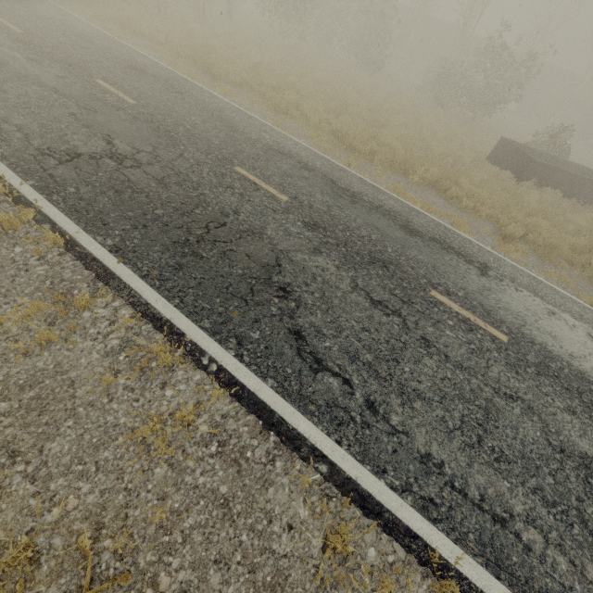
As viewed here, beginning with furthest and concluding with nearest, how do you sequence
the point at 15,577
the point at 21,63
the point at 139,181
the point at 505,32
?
the point at 505,32 → the point at 21,63 → the point at 139,181 → the point at 15,577

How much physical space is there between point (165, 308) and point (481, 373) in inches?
184

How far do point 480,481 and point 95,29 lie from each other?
1782 centimetres

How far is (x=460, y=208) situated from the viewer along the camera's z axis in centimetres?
986

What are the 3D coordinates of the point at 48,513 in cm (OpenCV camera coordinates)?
(-202, 177, 242)

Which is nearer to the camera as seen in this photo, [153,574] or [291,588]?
[153,574]

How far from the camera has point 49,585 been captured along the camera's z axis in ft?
7.13

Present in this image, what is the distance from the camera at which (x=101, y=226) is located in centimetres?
449

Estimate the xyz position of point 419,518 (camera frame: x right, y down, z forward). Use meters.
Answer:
(1.25, 2.26, 3.01)

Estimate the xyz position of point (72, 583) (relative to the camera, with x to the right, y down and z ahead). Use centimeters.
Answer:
(-167, 213, 221)

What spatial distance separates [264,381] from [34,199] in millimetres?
4391

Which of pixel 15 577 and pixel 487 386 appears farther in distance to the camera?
pixel 487 386

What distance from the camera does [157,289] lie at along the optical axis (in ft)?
13.2

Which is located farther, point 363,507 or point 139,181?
point 139,181

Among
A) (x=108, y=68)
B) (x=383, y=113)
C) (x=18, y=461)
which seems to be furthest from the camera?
(x=383, y=113)

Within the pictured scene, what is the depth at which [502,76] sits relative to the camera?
2023 cm

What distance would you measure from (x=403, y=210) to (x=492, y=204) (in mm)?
4792

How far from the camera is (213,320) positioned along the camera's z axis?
3918 mm

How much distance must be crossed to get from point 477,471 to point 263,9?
1069 inches

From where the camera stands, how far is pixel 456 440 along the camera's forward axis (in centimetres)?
366

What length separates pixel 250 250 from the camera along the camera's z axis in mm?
4977

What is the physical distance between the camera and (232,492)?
2.86m

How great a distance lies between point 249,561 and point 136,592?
0.87 metres
